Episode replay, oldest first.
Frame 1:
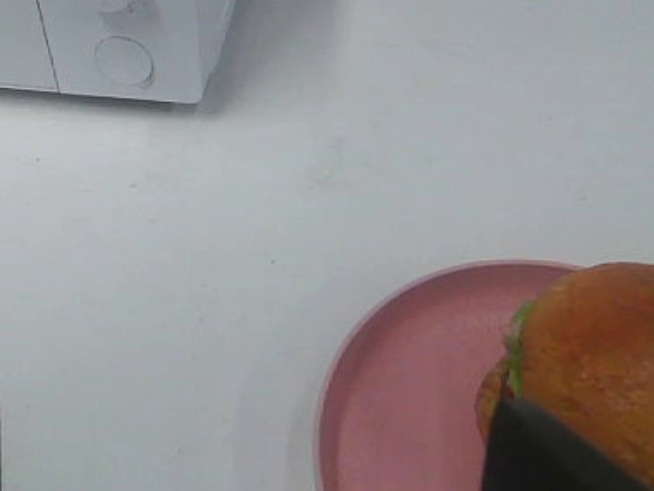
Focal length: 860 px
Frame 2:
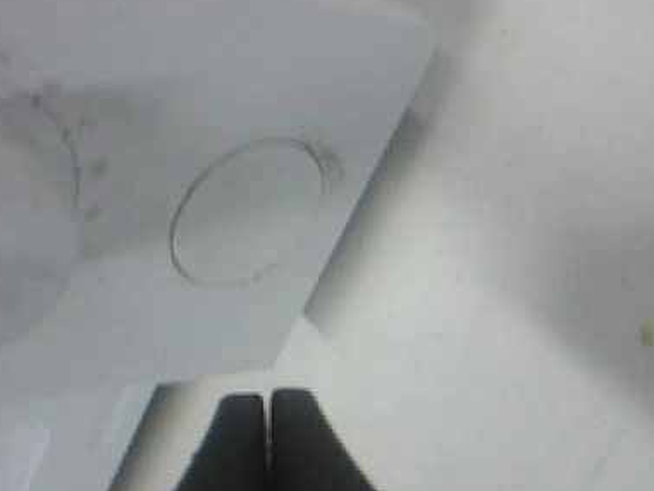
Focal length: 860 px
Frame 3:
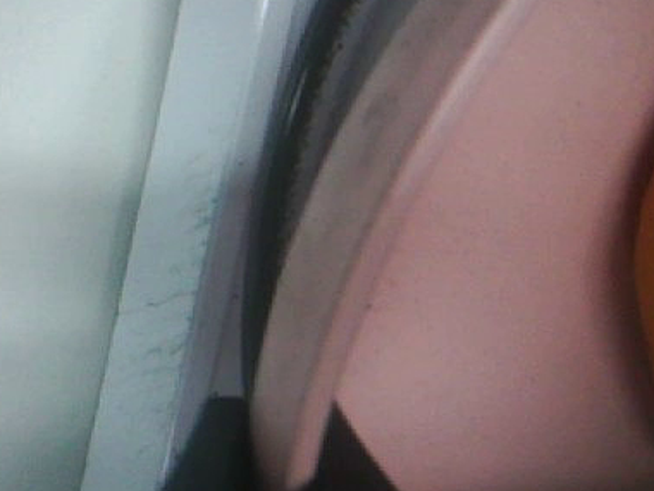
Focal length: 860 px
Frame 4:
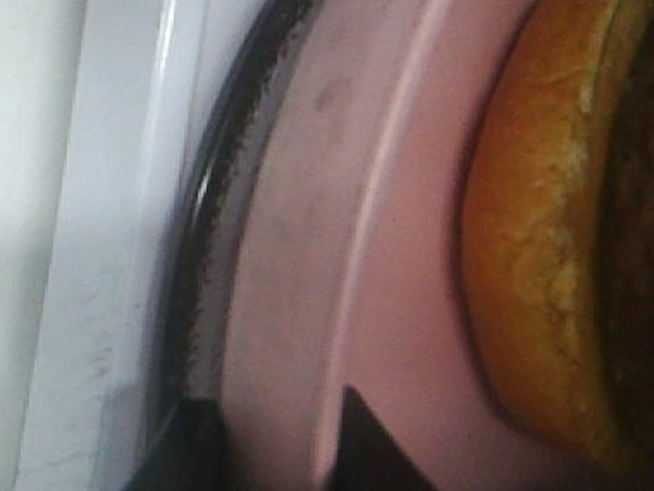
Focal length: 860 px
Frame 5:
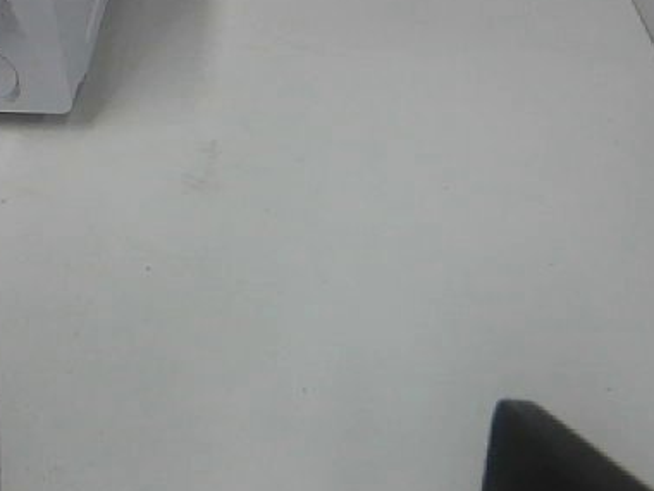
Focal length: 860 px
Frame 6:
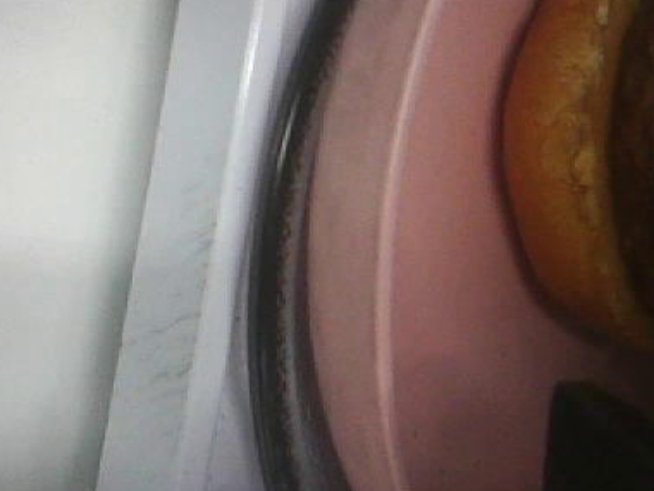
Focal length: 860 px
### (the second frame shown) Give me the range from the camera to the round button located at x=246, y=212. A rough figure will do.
16 cm.

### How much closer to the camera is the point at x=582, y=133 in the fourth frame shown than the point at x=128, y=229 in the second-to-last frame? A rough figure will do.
32 cm.

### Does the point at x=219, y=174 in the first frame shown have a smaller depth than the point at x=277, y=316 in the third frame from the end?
No.

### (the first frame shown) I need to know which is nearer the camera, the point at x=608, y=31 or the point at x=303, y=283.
The point at x=303, y=283.

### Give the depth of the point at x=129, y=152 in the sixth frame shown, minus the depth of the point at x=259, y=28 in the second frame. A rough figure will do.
5 cm.

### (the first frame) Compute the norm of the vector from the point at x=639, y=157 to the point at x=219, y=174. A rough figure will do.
25 cm.

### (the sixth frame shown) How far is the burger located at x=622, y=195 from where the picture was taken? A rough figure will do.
18 cm.

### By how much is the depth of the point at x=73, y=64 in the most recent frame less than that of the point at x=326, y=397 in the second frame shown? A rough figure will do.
3 cm.

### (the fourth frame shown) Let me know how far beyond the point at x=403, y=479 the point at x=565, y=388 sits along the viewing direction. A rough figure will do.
7 cm.

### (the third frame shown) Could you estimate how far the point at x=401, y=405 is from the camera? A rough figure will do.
13 cm.

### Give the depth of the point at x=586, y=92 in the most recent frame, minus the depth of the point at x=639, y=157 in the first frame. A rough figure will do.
-35 cm.

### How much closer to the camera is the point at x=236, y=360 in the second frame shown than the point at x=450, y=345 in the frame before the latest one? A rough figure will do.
24 cm.

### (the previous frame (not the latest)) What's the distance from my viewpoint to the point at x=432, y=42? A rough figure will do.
61 cm.

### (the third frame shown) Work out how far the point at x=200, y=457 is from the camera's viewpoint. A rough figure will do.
10 cm.

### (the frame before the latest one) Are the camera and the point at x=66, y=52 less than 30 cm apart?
No.

